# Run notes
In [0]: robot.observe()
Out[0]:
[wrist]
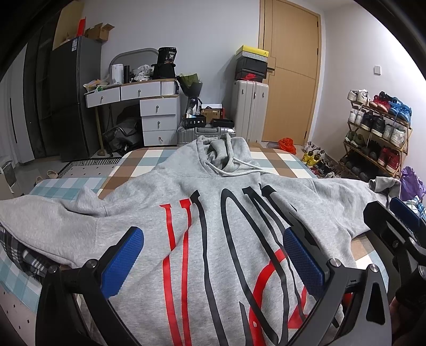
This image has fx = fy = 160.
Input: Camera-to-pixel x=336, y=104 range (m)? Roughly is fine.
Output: 1.3
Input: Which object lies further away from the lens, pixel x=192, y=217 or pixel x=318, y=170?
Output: pixel x=318, y=170
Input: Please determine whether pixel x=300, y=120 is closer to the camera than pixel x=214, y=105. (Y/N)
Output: N
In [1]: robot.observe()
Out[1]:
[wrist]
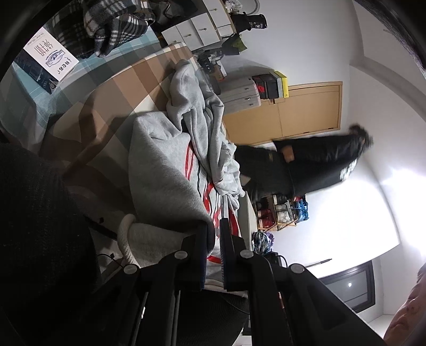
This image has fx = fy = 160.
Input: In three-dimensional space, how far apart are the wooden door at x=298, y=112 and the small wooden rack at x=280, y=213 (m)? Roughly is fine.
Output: 1.4
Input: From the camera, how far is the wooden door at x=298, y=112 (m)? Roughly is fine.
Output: 1.8
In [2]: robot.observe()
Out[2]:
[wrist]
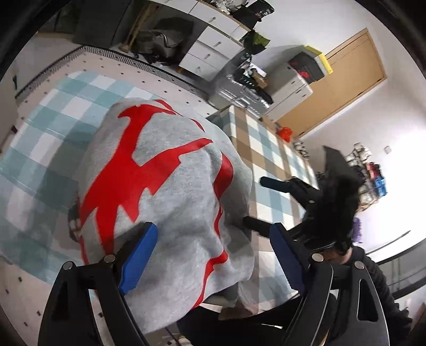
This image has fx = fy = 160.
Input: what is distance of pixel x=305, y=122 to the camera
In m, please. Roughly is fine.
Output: 1.9
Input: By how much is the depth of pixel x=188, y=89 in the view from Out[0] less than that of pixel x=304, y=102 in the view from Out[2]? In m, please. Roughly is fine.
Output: 0.3
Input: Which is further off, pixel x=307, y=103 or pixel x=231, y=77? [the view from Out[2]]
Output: pixel x=307, y=103
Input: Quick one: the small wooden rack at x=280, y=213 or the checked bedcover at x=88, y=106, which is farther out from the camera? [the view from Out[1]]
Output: small wooden rack
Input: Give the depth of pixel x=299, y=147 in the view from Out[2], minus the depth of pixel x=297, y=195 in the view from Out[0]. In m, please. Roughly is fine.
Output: 1.3
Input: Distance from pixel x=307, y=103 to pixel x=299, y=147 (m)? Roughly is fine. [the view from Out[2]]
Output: 0.6
